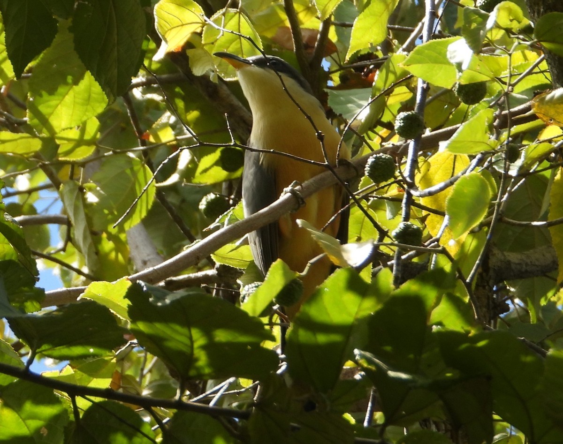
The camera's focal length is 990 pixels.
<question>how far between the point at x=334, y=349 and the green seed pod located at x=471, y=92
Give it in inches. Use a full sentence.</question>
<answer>The vector from the point at x=334, y=349 to the green seed pod located at x=471, y=92 has a length of 10.3 in.</answer>
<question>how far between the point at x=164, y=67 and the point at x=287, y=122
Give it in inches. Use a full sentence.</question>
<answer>The vector from the point at x=164, y=67 to the point at x=287, y=122 has a length of 5.0 in.</answer>
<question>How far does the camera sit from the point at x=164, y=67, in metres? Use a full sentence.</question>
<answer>The distance between the lens and the point at x=164, y=67 is 0.937 m.</answer>
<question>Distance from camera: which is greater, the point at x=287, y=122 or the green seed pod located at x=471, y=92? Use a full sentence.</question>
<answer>Depth comparison of the point at x=287, y=122 and the green seed pod located at x=471, y=92: the farther is the point at x=287, y=122.</answer>
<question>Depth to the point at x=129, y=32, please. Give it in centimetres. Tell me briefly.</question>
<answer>The point at x=129, y=32 sits 58.3 cm from the camera.</answer>
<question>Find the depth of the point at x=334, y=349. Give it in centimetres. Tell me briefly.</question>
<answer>The point at x=334, y=349 is at a depth of 48.2 cm.</answer>
